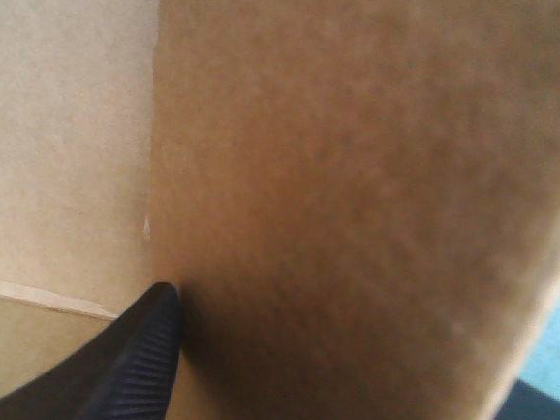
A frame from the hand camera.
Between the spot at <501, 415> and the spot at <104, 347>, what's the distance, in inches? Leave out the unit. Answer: 2.6
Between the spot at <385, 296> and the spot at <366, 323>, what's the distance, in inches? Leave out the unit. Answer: 0.2
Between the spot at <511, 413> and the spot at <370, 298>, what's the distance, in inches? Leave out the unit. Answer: 1.0
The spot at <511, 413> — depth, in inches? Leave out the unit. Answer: 2.7
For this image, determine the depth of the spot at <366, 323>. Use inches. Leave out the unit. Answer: 3.1
